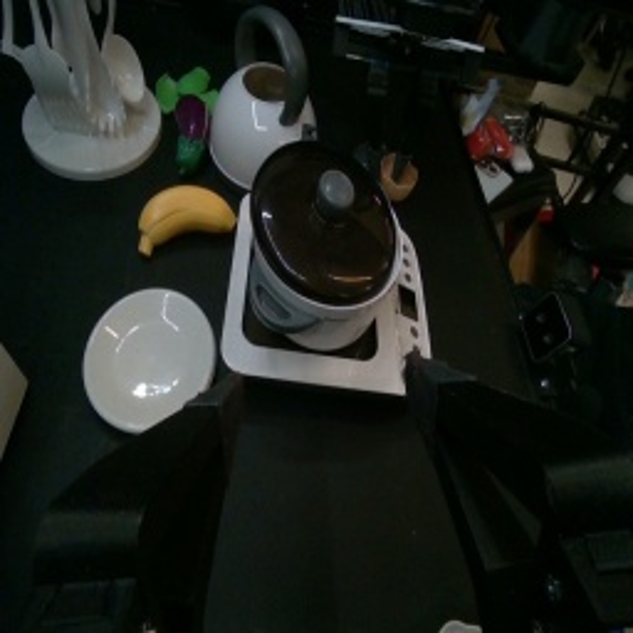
is the banana closer than 790 millimetres to the camera
Answer yes or no. Answer: Yes
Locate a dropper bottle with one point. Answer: I can't tell, because I don't see any dropper bottle.
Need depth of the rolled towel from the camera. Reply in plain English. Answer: No rolled towel in view, so I can't say.
Let me know the depth of pixel (426, 587). Reply in plain English. Answer: Close to 276 millimetres.
